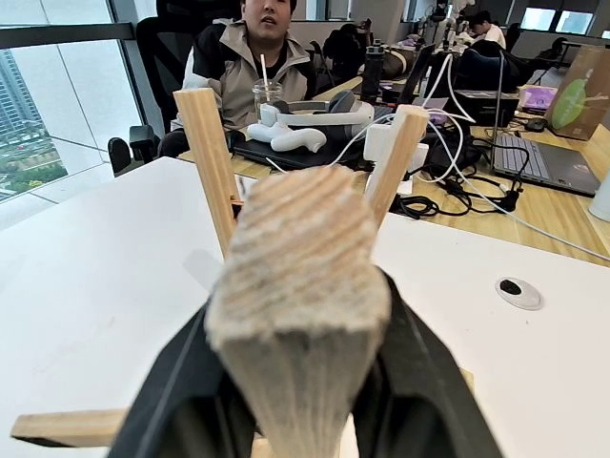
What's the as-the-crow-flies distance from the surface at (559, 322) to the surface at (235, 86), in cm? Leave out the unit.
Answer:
113.5
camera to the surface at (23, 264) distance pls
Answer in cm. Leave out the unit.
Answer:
39.7
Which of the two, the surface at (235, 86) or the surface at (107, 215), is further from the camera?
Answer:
surface at (235, 86)
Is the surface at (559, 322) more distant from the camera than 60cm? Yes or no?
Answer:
No.
